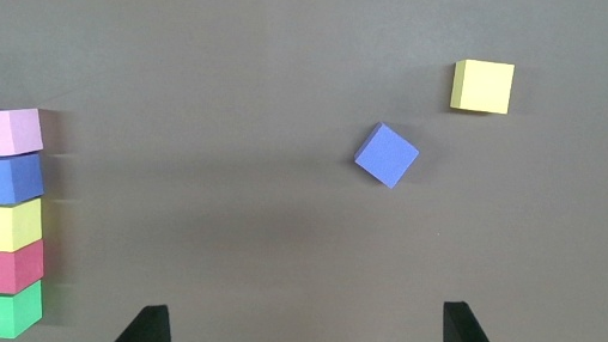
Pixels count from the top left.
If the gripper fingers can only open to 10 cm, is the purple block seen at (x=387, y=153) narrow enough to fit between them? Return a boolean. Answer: True
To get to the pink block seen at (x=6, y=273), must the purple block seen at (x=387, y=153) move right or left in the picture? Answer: left
